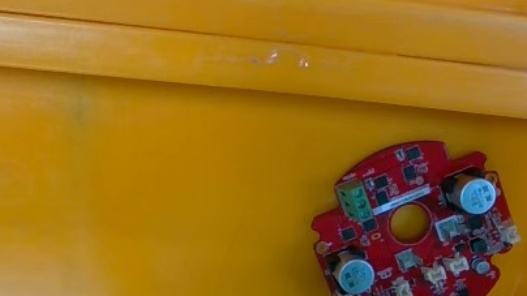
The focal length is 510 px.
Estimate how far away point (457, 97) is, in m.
0.161
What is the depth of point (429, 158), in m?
0.231
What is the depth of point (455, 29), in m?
0.154
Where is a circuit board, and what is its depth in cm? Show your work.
Location: (467, 215)
Opposite edges: (321, 269), (506, 203)
Apparent size = √((506 − 321)² + (269 − 203)²) = 196 px
Actual size ≈ 8.9 cm
Depth = focal length × actual size / apparent size = 510 × 8.9 / 196 = 23.2 cm
